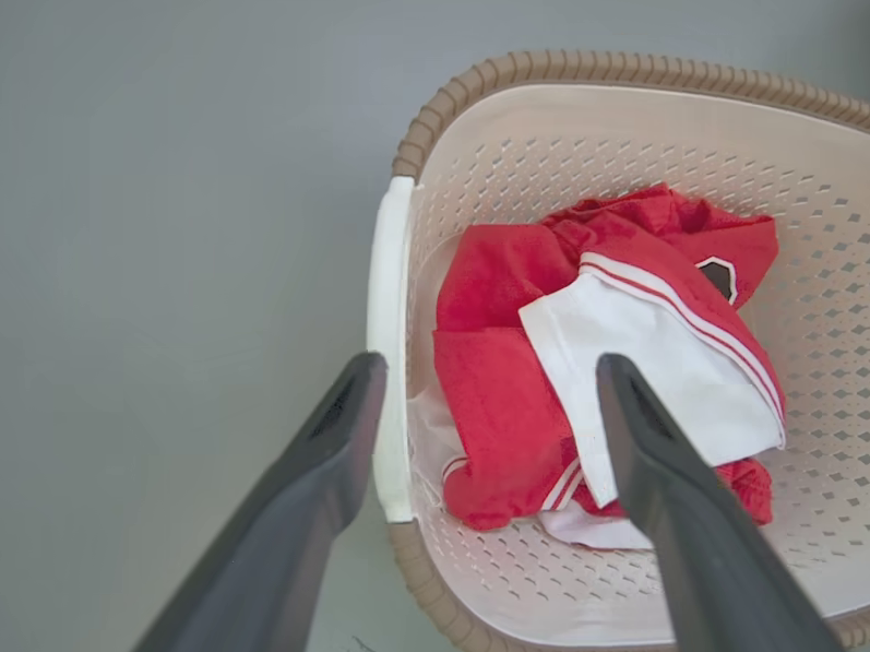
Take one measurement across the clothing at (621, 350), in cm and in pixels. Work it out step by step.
Actual size ≈ 14.6 cm
Opposite edges: (438, 375), (751, 334)
Size in pixels = √((751 - 438)² + (375 - 334)²) = 316 px
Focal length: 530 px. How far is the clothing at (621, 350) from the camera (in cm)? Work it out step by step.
Depth = focal length × actual size / size in pixels = 530 × 14.6 / 316 = 24.5 cm
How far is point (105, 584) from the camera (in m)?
0.271
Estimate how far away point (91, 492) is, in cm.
27.8
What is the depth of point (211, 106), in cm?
30.9
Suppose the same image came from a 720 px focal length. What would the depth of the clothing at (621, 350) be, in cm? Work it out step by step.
Depth = focal length × actual size / size in pixels = 720 × 14.6 / 316 = 33.3 cm
